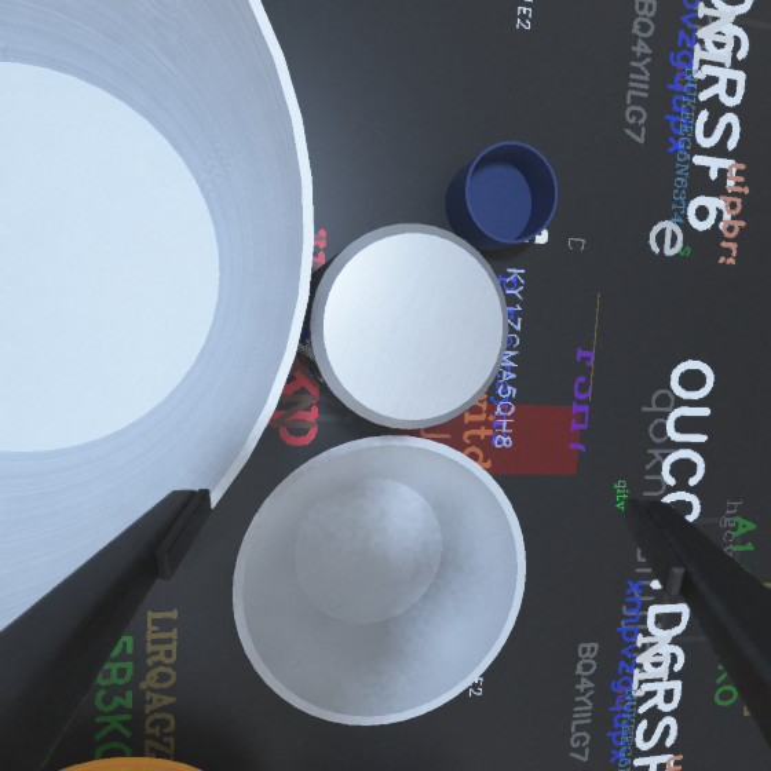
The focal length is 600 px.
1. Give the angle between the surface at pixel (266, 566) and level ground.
56 deg
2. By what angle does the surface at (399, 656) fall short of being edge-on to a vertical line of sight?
35 deg
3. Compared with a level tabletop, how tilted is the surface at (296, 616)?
54 deg
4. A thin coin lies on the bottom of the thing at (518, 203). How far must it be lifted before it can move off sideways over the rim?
26 mm
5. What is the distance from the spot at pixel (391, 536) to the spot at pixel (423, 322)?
159 mm
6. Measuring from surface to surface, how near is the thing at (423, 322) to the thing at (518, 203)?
35 mm
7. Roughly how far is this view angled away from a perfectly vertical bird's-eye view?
14 deg
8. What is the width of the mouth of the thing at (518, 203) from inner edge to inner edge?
46 mm
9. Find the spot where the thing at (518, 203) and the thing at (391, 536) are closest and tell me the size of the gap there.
104 mm
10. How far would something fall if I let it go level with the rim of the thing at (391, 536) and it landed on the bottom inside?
41 mm
